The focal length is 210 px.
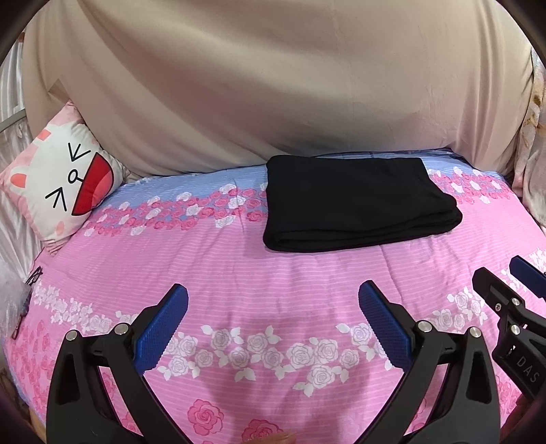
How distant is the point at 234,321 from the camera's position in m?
0.206

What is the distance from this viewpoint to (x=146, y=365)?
0.057 meters

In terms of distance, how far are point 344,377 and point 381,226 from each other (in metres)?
0.189

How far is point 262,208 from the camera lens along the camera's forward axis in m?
0.361

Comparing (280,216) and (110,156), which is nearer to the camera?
(280,216)

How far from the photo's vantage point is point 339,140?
39.2 cm

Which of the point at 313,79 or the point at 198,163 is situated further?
the point at 198,163

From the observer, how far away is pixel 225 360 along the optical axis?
17.2cm

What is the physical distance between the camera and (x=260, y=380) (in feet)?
0.501

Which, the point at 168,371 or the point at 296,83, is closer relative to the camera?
the point at 168,371

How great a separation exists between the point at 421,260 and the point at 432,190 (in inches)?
5.00

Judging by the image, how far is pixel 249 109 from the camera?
0.347 meters

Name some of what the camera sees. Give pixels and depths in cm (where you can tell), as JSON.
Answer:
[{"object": "beige sheet", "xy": [273, 85], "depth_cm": 29.9}, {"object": "cat-face cushion", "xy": [61, 184]}, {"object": "black pants", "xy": [355, 202], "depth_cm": 28.3}, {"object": "pink floral bedspread", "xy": [273, 273], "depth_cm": 25.1}]

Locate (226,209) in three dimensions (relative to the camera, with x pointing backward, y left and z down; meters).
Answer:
(-0.374, 0.083, -0.023)

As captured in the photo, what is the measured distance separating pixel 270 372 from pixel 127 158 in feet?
1.984

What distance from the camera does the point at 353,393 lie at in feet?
0.420

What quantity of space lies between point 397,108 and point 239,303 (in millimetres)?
415

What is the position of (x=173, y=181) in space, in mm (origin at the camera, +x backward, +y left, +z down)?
(-503, 259, -106)
